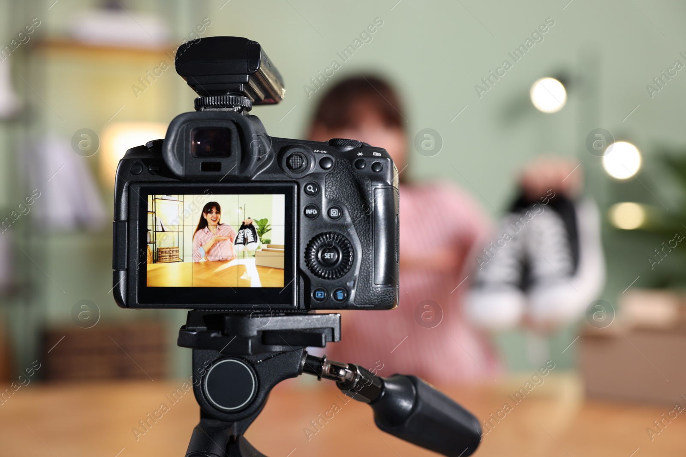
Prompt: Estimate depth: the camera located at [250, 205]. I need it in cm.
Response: 36.6 cm

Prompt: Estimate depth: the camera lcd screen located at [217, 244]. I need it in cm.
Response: 36.8 cm

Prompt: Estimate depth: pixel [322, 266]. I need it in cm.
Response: 36.8 cm

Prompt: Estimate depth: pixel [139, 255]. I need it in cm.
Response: 36.9 cm

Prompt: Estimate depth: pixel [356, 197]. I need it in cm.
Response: 37.2 cm

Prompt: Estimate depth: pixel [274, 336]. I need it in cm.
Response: 36.4 cm

